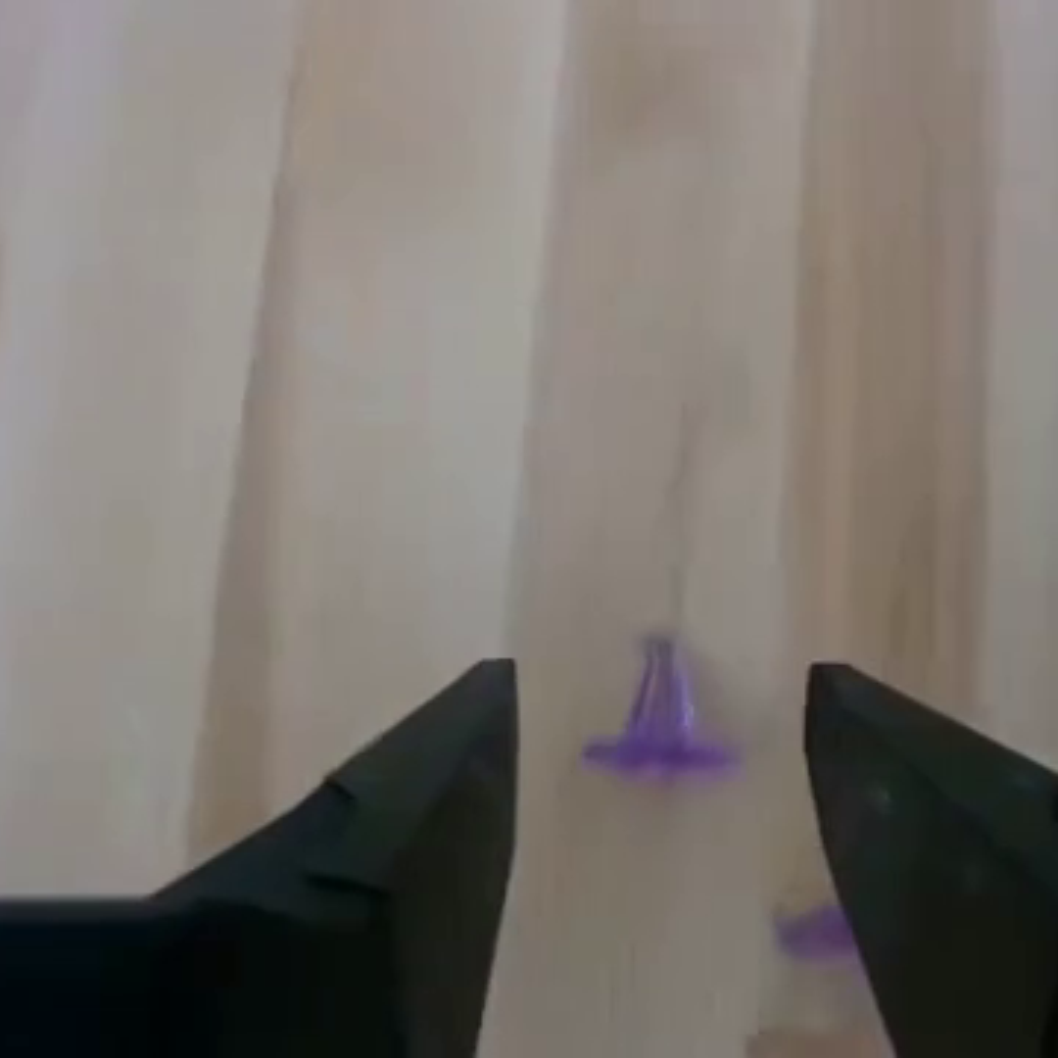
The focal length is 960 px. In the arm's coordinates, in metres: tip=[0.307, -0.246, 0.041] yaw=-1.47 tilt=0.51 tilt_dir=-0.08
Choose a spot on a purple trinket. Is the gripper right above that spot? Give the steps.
Purple trinket: at (656, 724)
Where the gripper would land: (615, 698)
Error right in the picture ~ 0.007 m
Error up in the picture ~ -0.005 m
Picture right, in the arm's axes = (cos(yaw), sin(yaw)) = (cos(-1.47), sin(-1.47)) = (0.101, -0.995)
Picture up, in the arm's axes = (-sin(yaw), cos(yaw)) = (0.995, 0.101)
Move = error right * picture right + error up * picture up = 0.007 * (0.101, -0.995) + (-0.005) * (0.995, 0.101) = (-0.004, -0.007) m
Goal = tip + move = (0.307, -0.246) + (-0.004, -0.007) = (0.303, -0.253) m
Length of the move = sqrt((-0.004)**2 + (-0.007)**2) = 0.008 m
Lined up (within 0.02 m)? 0.008 < 0.02, so yes
